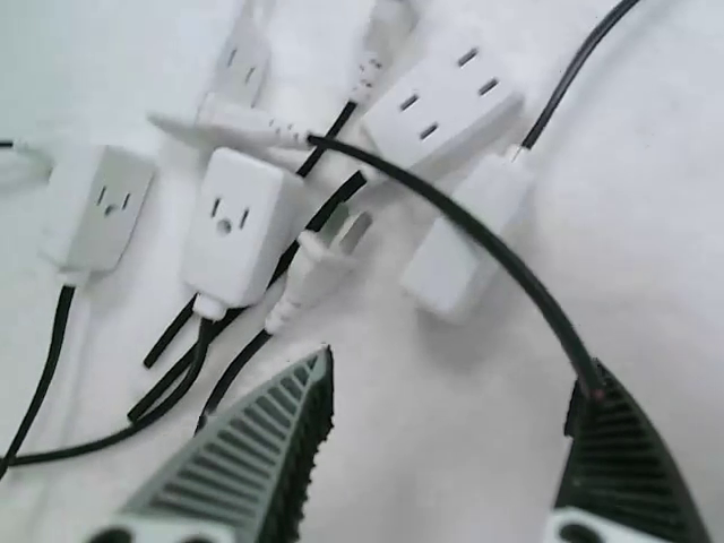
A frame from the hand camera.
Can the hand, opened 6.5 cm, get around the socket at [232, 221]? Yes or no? yes
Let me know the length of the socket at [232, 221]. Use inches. 1.8
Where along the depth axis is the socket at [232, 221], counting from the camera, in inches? 6.3
